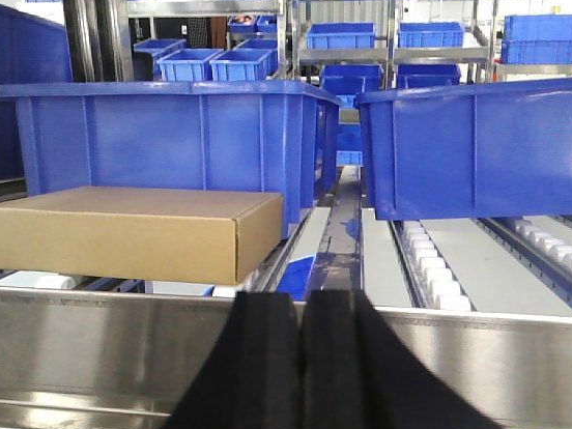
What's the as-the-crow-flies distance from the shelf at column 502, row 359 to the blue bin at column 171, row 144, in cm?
38.8 cm.
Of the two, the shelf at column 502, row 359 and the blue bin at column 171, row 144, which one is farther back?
The blue bin.
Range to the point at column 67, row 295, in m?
0.331 m.
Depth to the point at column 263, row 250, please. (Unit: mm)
480 mm.
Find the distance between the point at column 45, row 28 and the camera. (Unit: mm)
976 mm.
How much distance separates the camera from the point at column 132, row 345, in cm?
32.9 cm.
